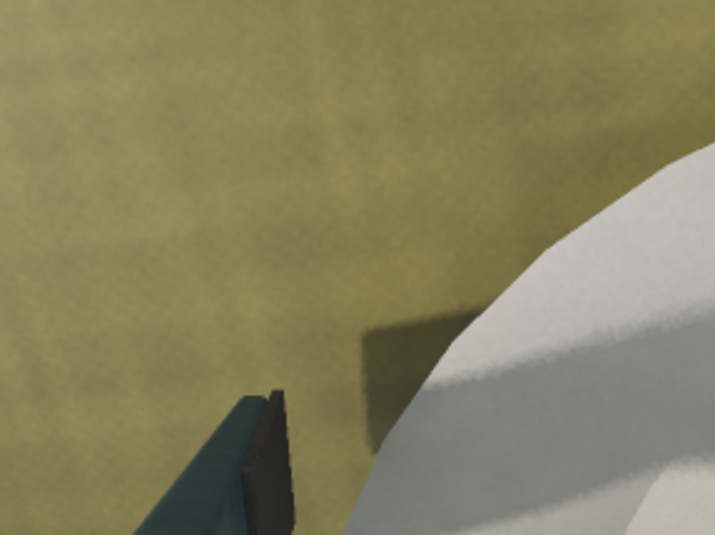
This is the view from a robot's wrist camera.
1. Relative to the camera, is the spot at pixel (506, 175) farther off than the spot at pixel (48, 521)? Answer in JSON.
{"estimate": false}
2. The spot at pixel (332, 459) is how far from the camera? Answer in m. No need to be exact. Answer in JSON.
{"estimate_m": 0.12}
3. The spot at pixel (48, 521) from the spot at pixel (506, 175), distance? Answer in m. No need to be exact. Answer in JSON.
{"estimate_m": 0.08}
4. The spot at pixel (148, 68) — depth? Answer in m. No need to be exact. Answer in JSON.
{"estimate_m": 0.10}
